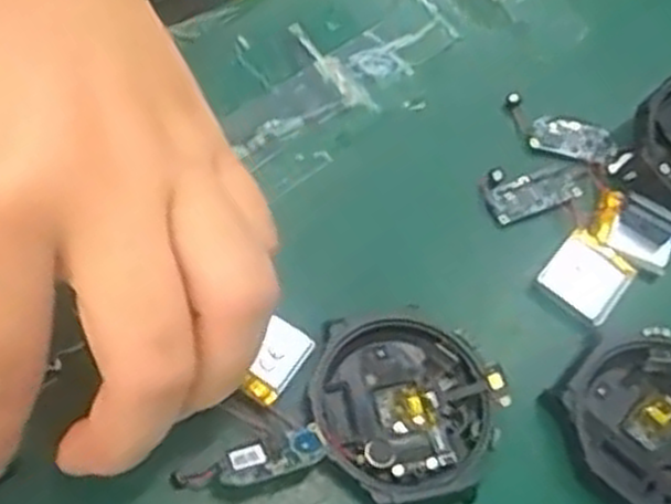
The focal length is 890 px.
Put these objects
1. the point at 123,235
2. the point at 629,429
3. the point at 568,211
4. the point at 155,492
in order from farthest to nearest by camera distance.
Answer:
the point at 568,211, the point at 629,429, the point at 155,492, the point at 123,235

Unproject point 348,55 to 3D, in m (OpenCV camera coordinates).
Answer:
(0.003, -0.063, 0.288)

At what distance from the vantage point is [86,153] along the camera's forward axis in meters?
0.18

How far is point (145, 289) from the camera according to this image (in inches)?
6.92

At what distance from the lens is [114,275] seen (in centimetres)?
17.4

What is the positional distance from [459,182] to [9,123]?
0.14 m

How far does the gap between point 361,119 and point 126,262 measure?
12.4cm

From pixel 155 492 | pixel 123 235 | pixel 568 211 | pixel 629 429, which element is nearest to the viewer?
pixel 123 235

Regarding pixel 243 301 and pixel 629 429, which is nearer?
pixel 243 301

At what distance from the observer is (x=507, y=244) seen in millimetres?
268

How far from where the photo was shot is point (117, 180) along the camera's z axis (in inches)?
6.95

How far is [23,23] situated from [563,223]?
16.5 centimetres

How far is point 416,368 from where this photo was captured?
24.5 centimetres

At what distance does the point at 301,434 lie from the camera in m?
0.22

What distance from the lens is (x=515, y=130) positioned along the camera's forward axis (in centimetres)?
28.6

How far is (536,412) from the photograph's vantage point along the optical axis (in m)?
0.25

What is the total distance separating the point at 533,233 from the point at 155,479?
0.13 metres

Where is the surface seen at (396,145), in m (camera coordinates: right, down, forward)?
(0.018, -0.033, 0.278)

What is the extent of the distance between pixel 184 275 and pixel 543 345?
0.12 meters

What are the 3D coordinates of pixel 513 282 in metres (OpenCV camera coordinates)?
(0.051, 0.009, 0.264)

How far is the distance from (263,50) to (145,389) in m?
0.14

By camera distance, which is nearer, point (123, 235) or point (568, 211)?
point (123, 235)
